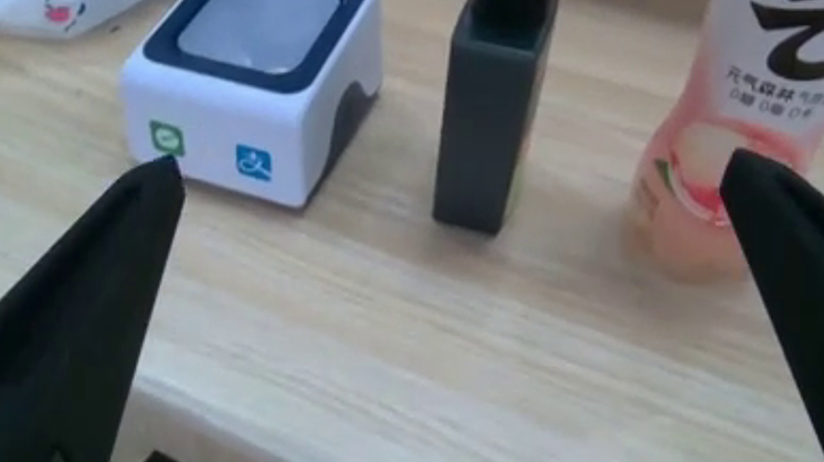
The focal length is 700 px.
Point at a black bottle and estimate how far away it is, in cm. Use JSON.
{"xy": [501, 37], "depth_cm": 27.3}
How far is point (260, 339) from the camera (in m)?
0.295
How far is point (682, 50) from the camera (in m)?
0.445
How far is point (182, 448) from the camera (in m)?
0.319
